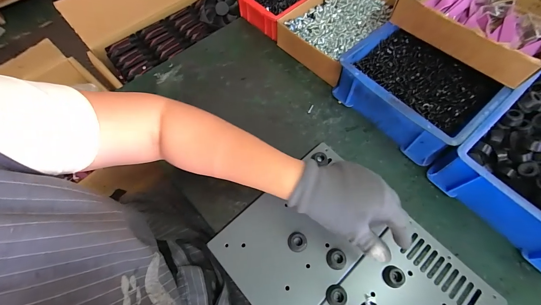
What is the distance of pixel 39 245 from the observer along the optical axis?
7.09 inches

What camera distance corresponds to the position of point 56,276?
19.3cm

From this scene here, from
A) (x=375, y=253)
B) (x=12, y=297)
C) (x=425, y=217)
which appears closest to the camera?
(x=12, y=297)

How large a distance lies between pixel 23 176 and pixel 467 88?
55.7cm

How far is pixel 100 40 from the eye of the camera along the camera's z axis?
2.340ft

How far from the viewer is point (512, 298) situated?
12.66 inches

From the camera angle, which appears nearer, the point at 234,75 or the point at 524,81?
the point at 524,81

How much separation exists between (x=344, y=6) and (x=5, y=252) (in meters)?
0.60

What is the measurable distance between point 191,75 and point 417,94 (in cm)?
40.1

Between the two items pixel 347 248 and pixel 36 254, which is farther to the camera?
pixel 347 248

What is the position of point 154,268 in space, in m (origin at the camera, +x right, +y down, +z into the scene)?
(-0.139, 0.139, 0.305)

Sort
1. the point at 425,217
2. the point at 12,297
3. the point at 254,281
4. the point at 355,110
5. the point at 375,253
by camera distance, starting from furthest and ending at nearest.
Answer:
1. the point at 355,110
2. the point at 425,217
3. the point at 254,281
4. the point at 375,253
5. the point at 12,297

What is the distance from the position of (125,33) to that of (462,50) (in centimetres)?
81.8

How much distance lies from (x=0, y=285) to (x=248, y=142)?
220mm

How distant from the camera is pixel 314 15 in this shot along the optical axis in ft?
1.66

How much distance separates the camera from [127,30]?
0.74m

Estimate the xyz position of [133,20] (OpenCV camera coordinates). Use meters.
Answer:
(-0.408, -0.391, 0.758)

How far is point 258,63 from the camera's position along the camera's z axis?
1.640ft

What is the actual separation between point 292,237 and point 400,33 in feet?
1.28

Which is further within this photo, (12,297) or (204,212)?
(204,212)

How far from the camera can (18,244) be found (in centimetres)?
17.0

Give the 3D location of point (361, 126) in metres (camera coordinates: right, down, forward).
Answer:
(0.154, -0.045, 0.433)

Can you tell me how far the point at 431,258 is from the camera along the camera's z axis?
1.083ft
